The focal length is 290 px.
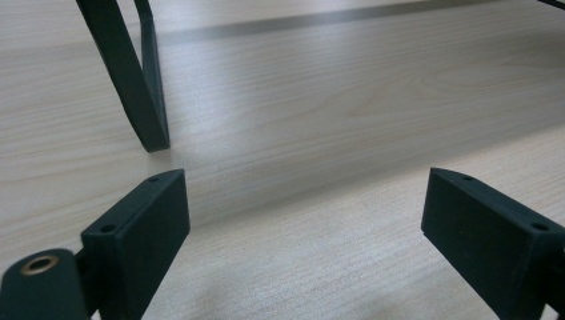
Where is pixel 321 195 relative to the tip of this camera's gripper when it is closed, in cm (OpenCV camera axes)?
(1.6, 1.5, 7.3)

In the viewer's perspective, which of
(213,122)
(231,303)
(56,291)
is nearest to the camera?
(56,291)

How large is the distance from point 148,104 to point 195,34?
20.9 centimetres

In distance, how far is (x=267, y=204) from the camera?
18.0 cm

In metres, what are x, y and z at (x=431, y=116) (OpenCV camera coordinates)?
(0.127, -0.037, 0.247)

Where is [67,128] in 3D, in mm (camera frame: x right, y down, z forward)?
(-167, -25, 223)

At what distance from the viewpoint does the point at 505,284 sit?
0.071 m

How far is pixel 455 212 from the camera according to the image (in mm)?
87

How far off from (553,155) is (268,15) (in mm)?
346

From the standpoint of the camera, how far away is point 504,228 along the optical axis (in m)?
0.071

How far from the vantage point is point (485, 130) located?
0.776 feet

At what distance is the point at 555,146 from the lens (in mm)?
225

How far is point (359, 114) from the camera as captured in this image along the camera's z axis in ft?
0.808

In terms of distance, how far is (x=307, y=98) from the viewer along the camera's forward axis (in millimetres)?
260

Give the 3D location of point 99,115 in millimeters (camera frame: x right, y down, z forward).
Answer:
(-150, -37, 235)

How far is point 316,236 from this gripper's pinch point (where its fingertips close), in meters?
0.064

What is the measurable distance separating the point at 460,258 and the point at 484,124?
204 millimetres

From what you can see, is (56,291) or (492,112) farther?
(492,112)

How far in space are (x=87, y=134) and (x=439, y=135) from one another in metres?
0.274

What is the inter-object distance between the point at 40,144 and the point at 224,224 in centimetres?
15.7

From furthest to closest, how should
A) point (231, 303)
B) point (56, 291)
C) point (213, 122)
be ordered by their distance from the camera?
point (213, 122) > point (231, 303) > point (56, 291)

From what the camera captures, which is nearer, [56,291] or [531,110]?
[56,291]

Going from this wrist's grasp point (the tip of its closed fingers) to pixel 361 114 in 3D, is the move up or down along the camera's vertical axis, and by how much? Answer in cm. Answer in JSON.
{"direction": "up", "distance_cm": 4.7}

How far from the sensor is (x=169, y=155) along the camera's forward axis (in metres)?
0.207

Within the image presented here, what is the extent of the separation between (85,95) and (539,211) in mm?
355

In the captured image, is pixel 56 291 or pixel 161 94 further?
pixel 161 94

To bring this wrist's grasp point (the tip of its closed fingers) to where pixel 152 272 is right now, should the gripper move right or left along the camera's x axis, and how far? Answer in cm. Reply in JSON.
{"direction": "left", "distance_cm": 4.2}
